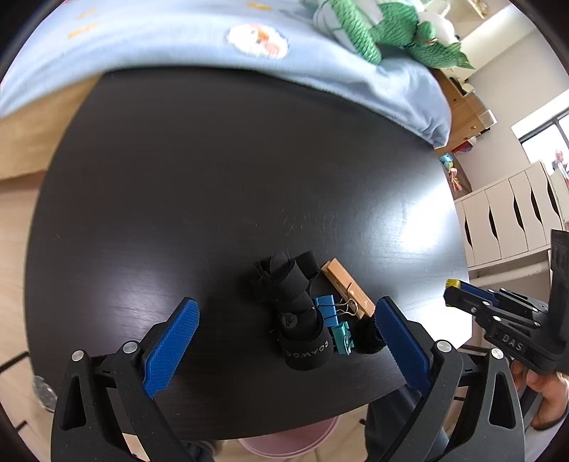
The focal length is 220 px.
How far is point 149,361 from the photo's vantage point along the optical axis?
0.06 m

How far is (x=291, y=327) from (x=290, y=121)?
0.20m

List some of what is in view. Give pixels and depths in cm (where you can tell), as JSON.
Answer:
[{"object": "blue binder clip", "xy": [328, 310], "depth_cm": 16.6}, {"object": "light blue blanket", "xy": [178, 46]}, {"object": "black strap marked DOMYOS", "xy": [299, 320], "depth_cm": 13.5}, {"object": "wooden clothespin", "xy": [350, 288], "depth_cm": 17.3}, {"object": "teal binder clip", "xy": [343, 338], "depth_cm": 16.3}]

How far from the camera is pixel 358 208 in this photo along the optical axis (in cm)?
21.6

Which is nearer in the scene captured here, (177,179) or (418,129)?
(177,179)

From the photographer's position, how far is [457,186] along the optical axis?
3.246 ft

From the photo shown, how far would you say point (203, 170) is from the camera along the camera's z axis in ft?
0.54

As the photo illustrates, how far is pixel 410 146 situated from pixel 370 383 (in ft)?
1.17

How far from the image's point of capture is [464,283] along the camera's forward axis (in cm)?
17.1

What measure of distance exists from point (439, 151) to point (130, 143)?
549 mm

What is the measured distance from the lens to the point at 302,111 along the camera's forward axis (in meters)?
0.23

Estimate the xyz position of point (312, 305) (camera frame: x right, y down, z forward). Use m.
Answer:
(0.017, 0.043, 0.139)

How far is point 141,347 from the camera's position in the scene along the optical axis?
0.208 ft

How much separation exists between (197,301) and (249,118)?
0.18 m

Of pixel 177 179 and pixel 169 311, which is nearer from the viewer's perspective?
pixel 169 311

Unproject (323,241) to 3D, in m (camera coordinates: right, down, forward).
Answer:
(0.031, 0.001, 0.189)

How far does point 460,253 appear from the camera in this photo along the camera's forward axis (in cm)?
29.0

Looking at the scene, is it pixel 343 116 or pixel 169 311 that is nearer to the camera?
pixel 169 311
